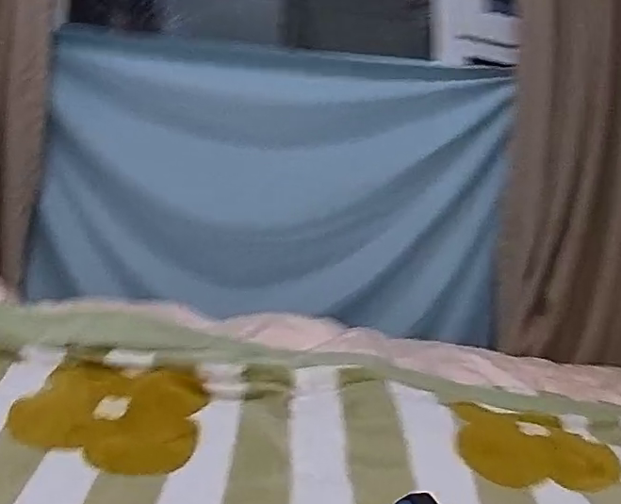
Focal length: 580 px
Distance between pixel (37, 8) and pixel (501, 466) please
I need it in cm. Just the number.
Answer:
109.7
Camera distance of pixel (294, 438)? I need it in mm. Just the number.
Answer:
653
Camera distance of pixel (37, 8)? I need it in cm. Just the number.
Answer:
98.0
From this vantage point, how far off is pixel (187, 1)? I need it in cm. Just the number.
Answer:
114.0
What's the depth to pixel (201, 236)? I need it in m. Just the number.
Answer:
1.208
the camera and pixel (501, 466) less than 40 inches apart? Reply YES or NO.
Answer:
YES
